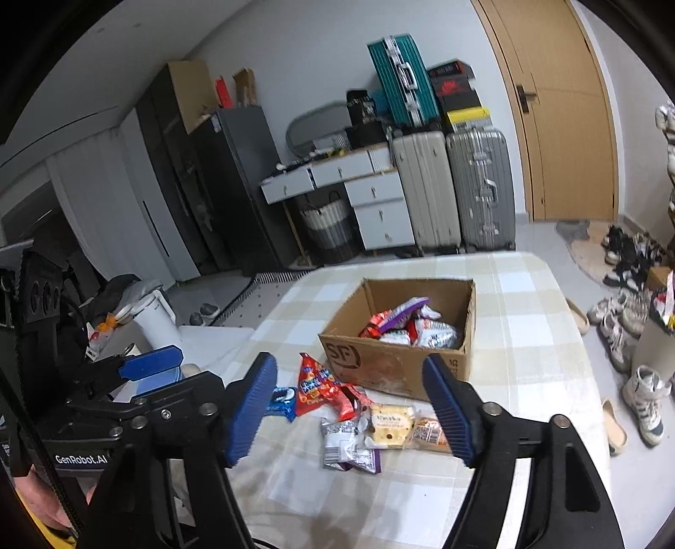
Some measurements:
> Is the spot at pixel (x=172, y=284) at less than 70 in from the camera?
No.
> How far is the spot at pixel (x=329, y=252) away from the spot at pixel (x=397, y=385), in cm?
178
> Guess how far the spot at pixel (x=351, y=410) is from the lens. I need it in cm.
33
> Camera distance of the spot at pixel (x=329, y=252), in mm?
2058
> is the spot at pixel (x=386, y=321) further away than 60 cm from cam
No.
